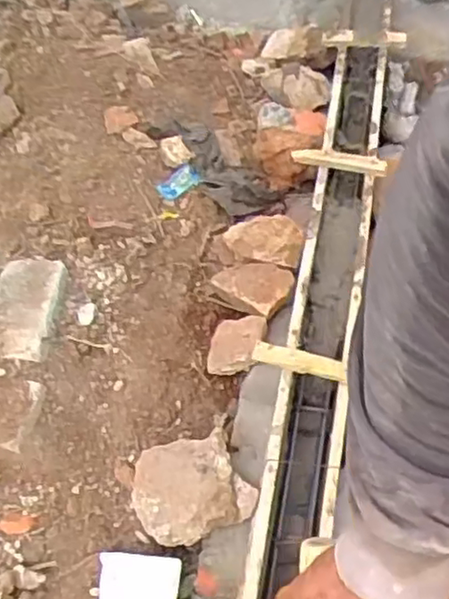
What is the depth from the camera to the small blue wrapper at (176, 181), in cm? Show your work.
Edge pixels: (160, 196), (197, 170)
Physical size parallel to the image plane ≈ 9.1 cm
Size in the image = √((197 − 160)² + (196 − 170)²) = 45 px
Focal length ≈ 670 px
Depth = focal length × physical size ÷ size in the image = 670 × 9.1 ÷ 45 = 135.5 cm
